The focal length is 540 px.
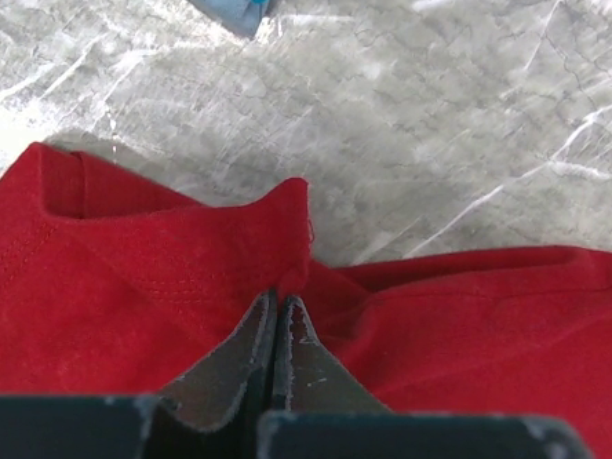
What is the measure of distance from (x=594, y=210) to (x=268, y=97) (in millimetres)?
145

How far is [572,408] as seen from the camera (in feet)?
0.82

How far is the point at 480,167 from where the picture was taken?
0.21m

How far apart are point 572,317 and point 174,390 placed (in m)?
0.20

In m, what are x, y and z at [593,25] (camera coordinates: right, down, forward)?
(0.109, -0.078, 0.206)

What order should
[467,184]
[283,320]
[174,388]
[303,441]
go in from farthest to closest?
1. [467,184]
2. [283,320]
3. [174,388]
4. [303,441]

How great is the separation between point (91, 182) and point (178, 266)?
0.04 meters

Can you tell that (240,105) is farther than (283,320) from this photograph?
Yes

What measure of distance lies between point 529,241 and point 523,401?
0.08 m

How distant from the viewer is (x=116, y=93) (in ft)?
0.62

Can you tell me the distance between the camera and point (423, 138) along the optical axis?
0.684 feet

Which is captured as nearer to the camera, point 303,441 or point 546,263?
point 303,441

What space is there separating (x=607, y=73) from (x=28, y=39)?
21.3 cm

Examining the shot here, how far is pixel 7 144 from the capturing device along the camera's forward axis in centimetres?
18.9

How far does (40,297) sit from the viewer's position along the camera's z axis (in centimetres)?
20.3

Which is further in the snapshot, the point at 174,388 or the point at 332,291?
the point at 332,291

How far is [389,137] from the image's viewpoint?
0.21 m

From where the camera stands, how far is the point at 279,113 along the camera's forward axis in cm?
19.8

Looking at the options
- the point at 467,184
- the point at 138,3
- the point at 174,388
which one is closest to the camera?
the point at 174,388

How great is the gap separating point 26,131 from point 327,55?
10.9 cm

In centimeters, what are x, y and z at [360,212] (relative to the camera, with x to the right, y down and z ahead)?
(2.1, -0.6, 21.3)

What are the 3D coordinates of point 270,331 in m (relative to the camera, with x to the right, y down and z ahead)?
(-0.007, 0.021, 0.112)

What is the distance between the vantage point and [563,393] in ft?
0.81
